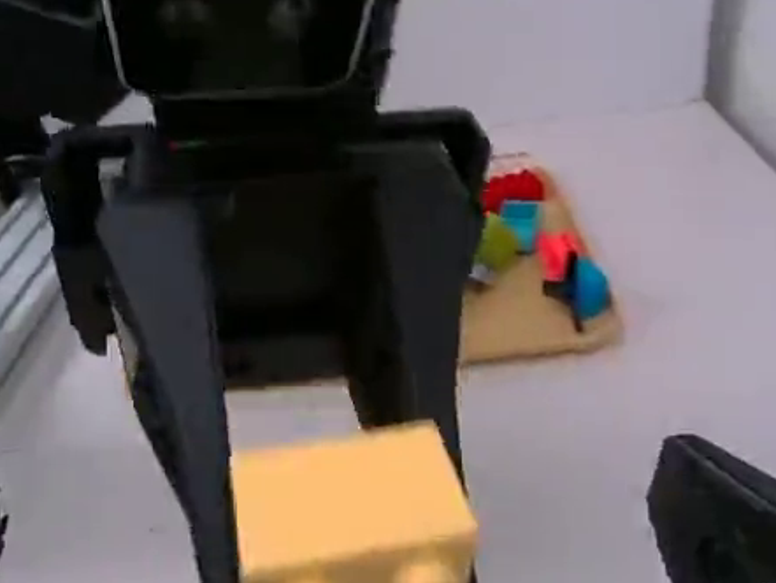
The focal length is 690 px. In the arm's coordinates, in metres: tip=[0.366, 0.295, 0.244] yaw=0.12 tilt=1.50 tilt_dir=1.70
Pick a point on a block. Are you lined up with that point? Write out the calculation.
Block: pixel (355, 517)
Where the gripper would land, going straight down: (329, 483)
Gap right in the image ≈ 0.002 m
Gap up in the image ≈ -0.005 m
Image right, in the arm's axes = (cos(yaw), sin(yaw)) = (cos(0.12), sin(0.12)) = (0.993, 0.120)
Image up, in the arm's axes = (-sin(yaw), cos(yaw)) = (-0.120, 0.993)
Move = gap right × image right + gap up × image up = 0.002 × (0.993, 0.120) + (-0.005) × (-0.120, 0.993) = (0.003, -0.005) m
New position = tip + move = (0.366, 0.295) + (0.003, -0.005) = (0.369, 0.290) m
Distance to move = √(0.003² + (-0.005)²) = 0.006 m
Lined up (within 0.02 m)? 0.006 < 0.02, so yes
